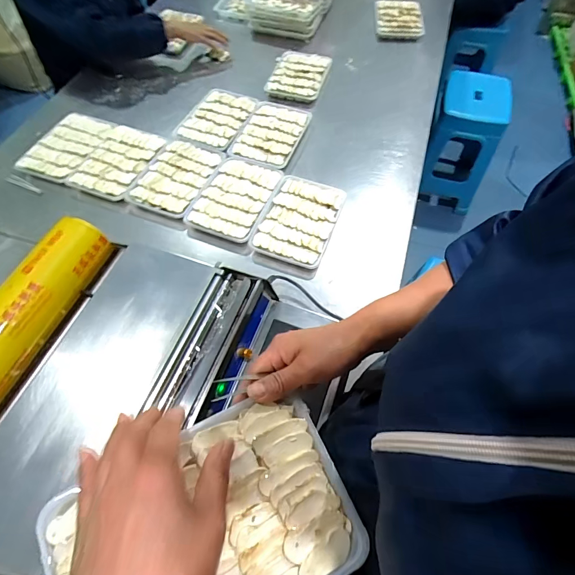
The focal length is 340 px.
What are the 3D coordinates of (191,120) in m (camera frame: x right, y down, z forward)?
(-0.264, -0.461, 0.944)

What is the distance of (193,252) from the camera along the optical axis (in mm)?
775

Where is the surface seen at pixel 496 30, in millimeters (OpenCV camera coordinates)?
(1180, -1450, 1923)

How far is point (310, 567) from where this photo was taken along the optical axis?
27.2 centimetres

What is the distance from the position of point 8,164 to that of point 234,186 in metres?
0.603

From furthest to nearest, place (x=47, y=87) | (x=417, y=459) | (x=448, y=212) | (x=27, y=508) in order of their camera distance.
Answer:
1. (x=448, y=212)
2. (x=47, y=87)
3. (x=27, y=508)
4. (x=417, y=459)

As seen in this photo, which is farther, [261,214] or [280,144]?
[280,144]

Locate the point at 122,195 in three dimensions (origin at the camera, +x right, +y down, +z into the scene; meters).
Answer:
(-0.390, -0.217, 0.808)

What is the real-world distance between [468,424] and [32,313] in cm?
64.0

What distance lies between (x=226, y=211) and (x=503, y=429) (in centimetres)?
70.2

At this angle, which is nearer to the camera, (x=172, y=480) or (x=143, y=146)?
(x=172, y=480)

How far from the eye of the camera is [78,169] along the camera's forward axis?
33.14 inches

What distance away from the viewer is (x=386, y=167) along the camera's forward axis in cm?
88.9

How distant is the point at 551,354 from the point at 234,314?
0.455 metres

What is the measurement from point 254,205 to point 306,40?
30.65 inches

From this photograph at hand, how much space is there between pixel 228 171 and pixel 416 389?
748 mm

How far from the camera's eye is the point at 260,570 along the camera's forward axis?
269 millimetres

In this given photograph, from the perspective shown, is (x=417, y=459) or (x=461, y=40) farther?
(x=461, y=40)

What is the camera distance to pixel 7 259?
2.441 ft

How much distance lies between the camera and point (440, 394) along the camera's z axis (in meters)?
0.187

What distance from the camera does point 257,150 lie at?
0.869 meters

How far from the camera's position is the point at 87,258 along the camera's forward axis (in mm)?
625

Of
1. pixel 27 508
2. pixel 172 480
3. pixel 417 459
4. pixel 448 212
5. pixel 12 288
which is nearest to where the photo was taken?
pixel 417 459
